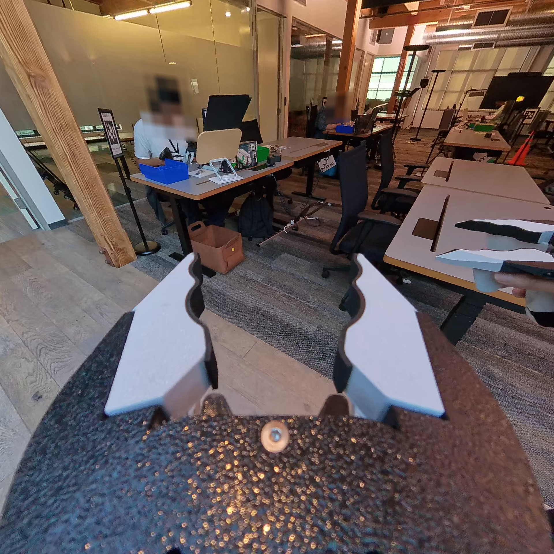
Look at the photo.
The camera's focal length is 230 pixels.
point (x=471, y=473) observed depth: 0.047 metres
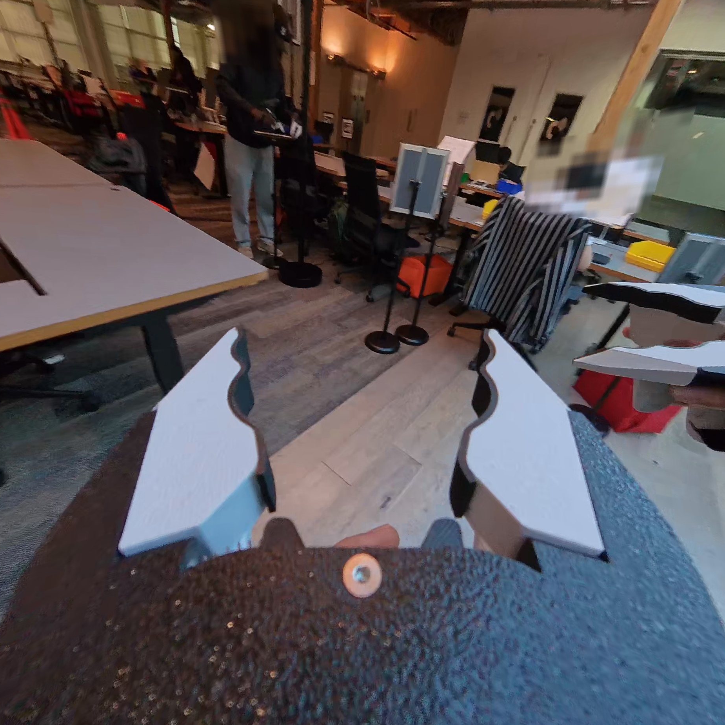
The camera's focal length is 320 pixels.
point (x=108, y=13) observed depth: 4.616 metres
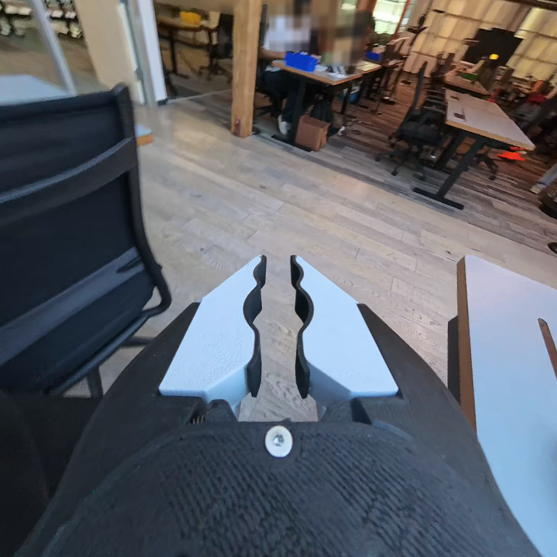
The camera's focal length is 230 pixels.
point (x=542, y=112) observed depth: 2.975 metres
